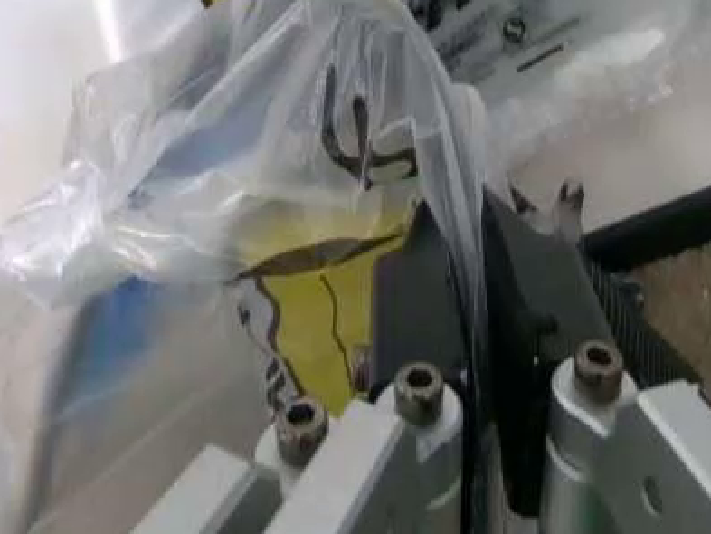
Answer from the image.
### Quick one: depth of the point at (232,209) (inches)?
6.7 inches

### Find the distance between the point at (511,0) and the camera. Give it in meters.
0.350 meters

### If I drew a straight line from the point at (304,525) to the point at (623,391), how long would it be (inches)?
2.0 inches

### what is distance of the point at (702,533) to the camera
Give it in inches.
2.6 inches

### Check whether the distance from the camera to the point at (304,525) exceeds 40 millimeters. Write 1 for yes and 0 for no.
1

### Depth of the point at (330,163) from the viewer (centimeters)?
15.0 centimeters

